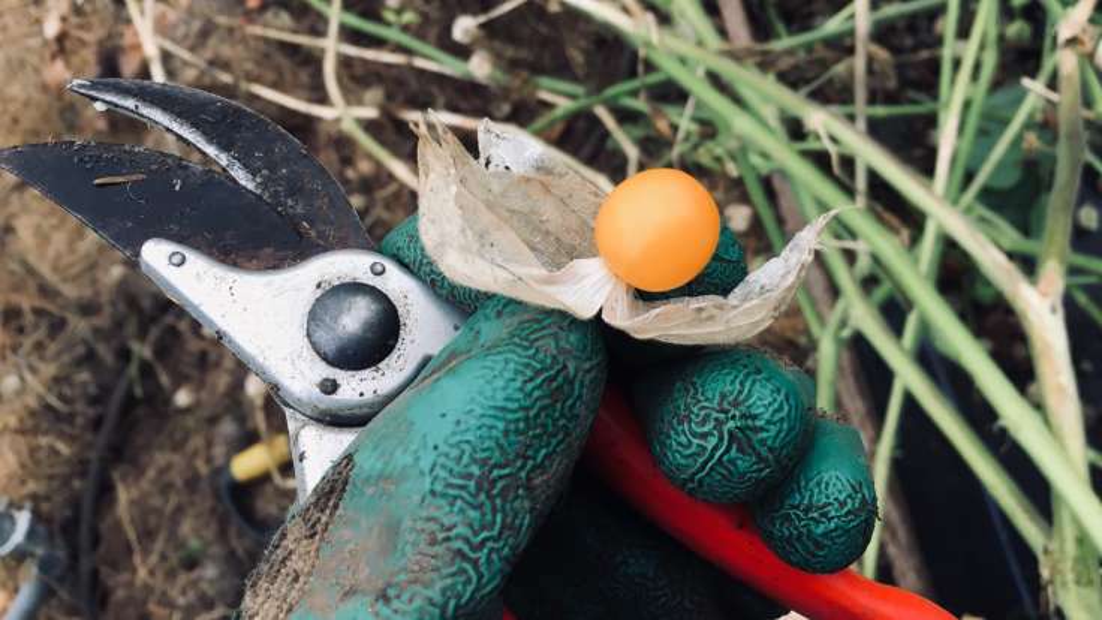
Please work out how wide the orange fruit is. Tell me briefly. Side to side, the width of the orange fruit is about 17 millimetres.
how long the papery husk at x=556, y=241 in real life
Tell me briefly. Lengthwise, the papery husk at x=556, y=241 comes in at around 54 millimetres.
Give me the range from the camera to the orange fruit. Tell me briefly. Looking through the camera, the orange fruit is about 211 millimetres away.
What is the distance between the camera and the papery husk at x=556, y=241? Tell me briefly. The papery husk at x=556, y=241 lies at roughly 234 millimetres from the camera.
